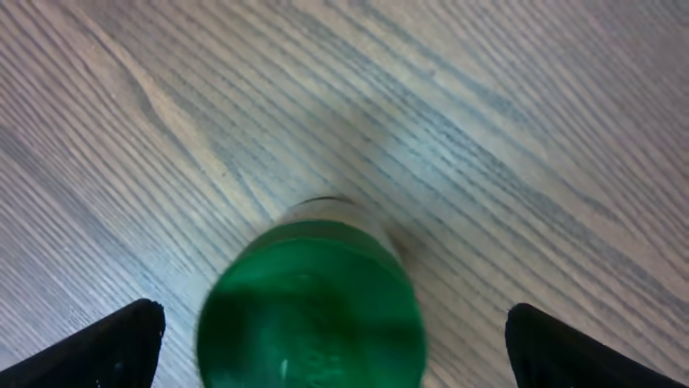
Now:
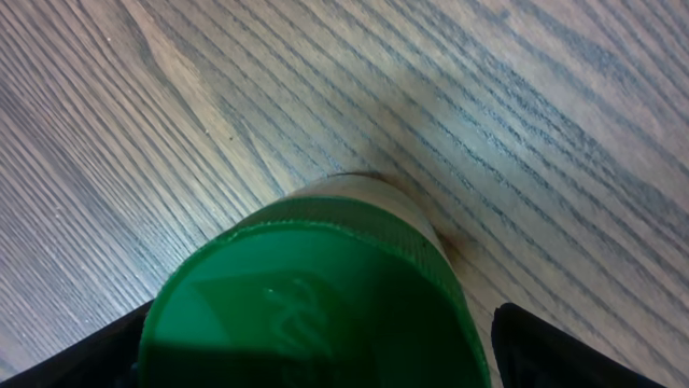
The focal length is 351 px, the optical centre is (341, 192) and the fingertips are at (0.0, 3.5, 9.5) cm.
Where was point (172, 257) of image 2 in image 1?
[174, 275]
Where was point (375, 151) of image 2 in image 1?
[342, 179]
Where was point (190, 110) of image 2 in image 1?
[187, 152]
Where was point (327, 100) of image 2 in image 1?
[302, 142]
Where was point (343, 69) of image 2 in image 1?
[314, 116]
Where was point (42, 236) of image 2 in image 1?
[51, 269]
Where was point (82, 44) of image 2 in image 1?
[89, 101]
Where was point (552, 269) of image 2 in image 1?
[481, 262]
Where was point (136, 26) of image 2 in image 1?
[138, 85]
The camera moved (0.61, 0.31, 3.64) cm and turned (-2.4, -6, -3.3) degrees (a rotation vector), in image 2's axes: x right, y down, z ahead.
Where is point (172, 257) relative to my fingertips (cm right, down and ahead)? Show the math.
In image 1: (174, 275)
Lens distortion: small
With the camera's turn undone = (174, 275) rotated by (2.4, 6, 3.3) degrees = (214, 248)
Disparity in x = 214 - 172 = 42 px
Pixels from centre = 214 - 341 = -127 px
Depth = (focal length · move right - pixels from centre · move ahead) / disparity = (351 · 0.61 - (-127) · 3.64) / 42 = (214.11 - (-462.28)) / 42 = 676.39 / 42 = 16.1 cm
Right of the camera = (x - centre x) · depth / focal length = (172 - 341) · 16.1 / 351 = -7.8 cm
Down from the camera = (y - centre y) · depth / focal length = (257 - 192) · 16.1 / 351 = 3.0 cm
Offset = (right, down, depth) - fingertips = (-7.8, 3.0, 16.1) - (0.0, 3.5, 9.5) = (-7.8, -0.5, 6.6) cm
Between the fingers? no
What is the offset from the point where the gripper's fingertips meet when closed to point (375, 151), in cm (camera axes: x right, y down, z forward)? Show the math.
In image 1: (342, 179)
Lens distortion: small
With the camera's turn undone = (342, 179) rotated by (2.4, 6, 3.3) degrees = (380, 165)
Disparity in y = 165 - 151 = 14 px
Pixels from centre = 165 - 192 = -27 px
Depth = (focal length · move down - pixels from centre · move ahead) / disparity = (351 · 0.31 - (-27) · 3.64) / 14 = (108.81 - (-98.28)) / 14 = 207.09 / 14 = 14.8 cm
Right of the camera = (x - centre x) · depth / focal length = (375 - 341) · 14.8 / 351 = 1.4 cm
Down from the camera = (y - centre y) · depth / focal length = (151 - 192) · 14.8 / 351 = -1.7 cm
Offset = (right, down, depth) - fingertips = (1.4, -1.7, 14.8) - (0.0, 3.5, 9.5) = (1.4, -5.2, 5.3) cm
Between the fingers? no
